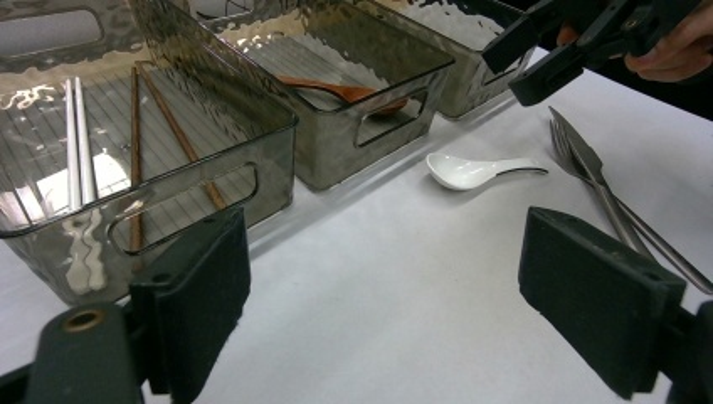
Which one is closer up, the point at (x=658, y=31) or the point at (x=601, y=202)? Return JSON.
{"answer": "point at (x=658, y=31)"}
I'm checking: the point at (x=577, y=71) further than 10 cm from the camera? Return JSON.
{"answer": true}
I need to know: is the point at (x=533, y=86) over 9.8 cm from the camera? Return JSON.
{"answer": true}
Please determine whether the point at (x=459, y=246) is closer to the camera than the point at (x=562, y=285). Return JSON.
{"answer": false}
